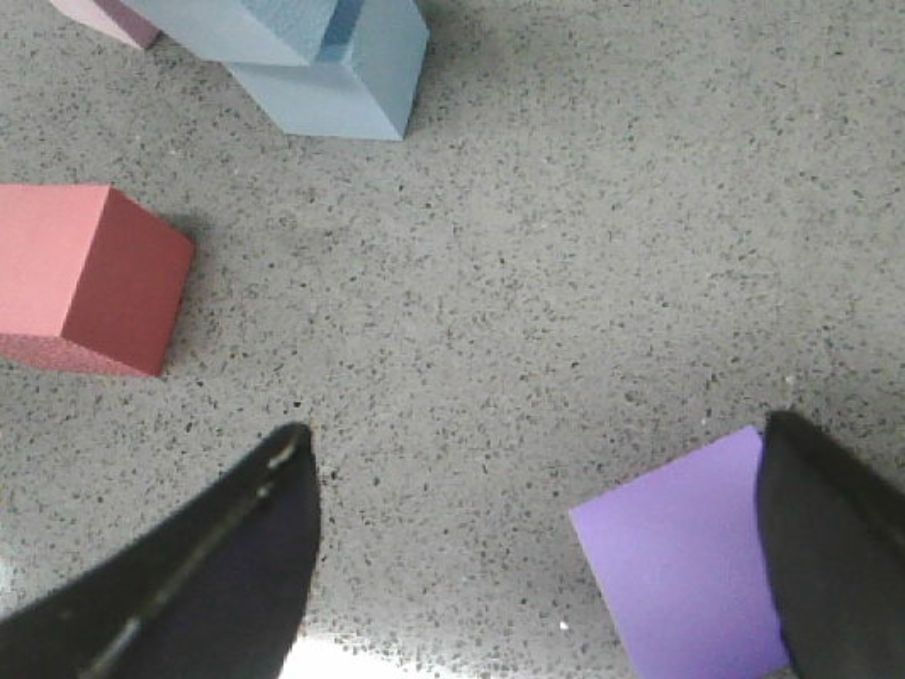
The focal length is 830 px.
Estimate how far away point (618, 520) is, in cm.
24.4
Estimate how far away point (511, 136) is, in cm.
37.4
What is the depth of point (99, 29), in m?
0.444
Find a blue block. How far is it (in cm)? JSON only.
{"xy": [359, 89], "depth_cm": 34.5}
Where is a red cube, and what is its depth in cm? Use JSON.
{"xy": [94, 267], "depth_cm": 32.1}
